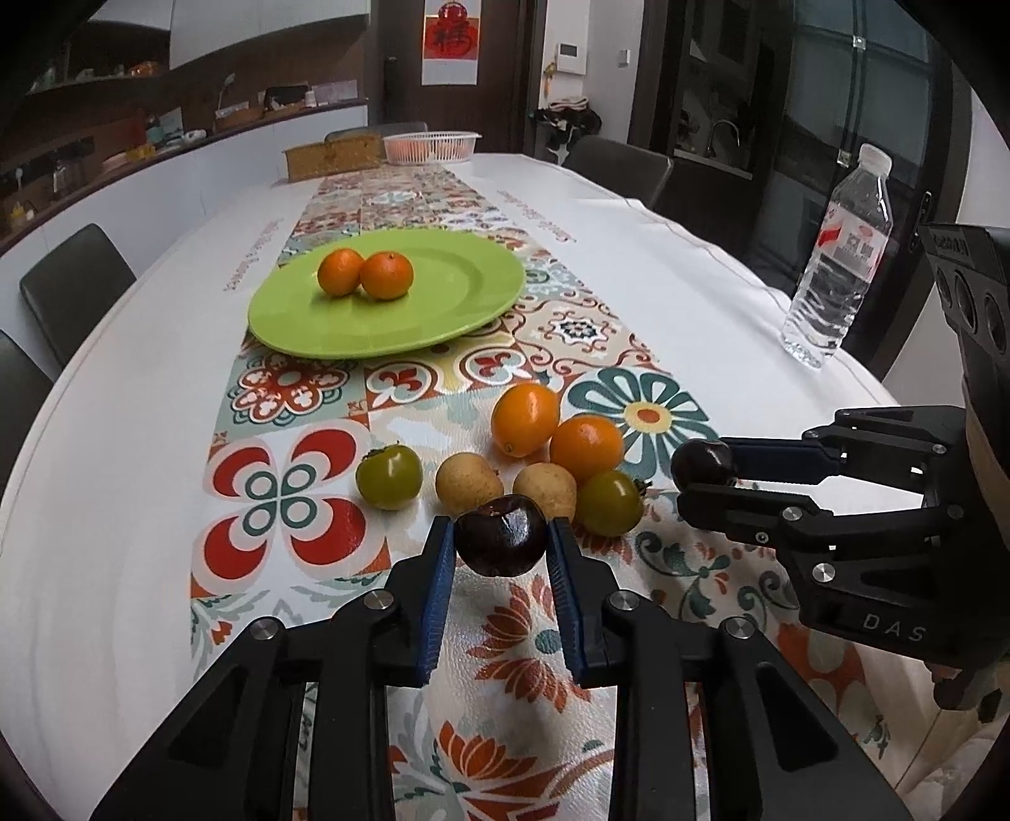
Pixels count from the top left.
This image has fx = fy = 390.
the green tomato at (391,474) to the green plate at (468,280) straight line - 20.2 cm
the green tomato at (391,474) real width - 2.7 cm
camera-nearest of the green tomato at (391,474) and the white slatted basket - The green tomato
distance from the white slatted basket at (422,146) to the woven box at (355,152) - 17.3 cm
